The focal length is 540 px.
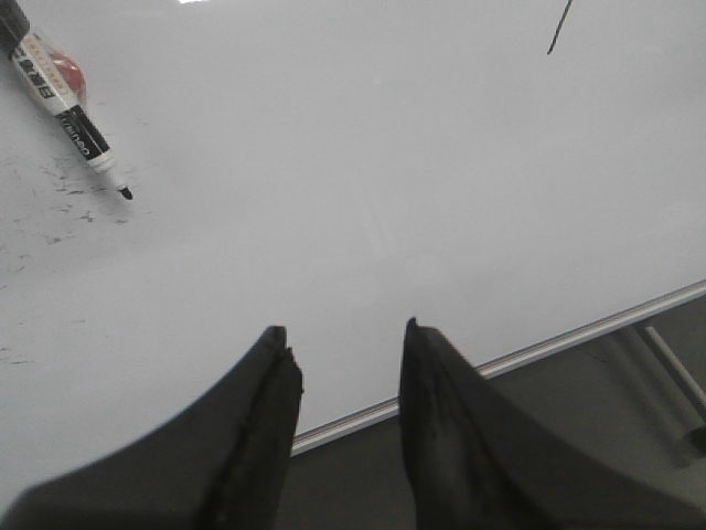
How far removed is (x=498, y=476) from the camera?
0.068 m

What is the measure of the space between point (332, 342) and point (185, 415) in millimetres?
344

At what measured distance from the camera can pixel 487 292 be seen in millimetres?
456

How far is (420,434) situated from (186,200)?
280mm

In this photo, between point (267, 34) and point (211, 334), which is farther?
point (211, 334)

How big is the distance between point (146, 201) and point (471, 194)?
23.3 cm

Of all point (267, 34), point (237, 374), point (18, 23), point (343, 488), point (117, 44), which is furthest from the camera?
point (343, 488)

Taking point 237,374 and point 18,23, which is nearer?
point 237,374

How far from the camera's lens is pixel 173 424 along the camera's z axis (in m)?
0.081

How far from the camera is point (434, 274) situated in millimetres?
431

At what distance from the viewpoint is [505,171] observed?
0.419 m

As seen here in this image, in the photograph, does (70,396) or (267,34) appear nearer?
(267,34)

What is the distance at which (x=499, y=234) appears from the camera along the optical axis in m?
0.438

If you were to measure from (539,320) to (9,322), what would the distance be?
0.410 m

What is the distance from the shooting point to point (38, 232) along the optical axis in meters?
0.328

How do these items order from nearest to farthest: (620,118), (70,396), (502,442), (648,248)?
(502,442) → (70,396) → (620,118) → (648,248)

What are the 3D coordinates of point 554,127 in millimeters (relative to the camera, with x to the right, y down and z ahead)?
(154, -87, 419)

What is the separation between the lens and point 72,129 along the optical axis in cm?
29.1

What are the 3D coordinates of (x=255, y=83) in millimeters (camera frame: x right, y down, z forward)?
(-61, -98, 337)

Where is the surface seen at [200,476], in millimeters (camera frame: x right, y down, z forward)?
(-18, 28, 64)

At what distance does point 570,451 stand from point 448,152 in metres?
0.339

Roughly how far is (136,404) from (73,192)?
0.158m

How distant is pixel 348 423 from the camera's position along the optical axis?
1.491ft
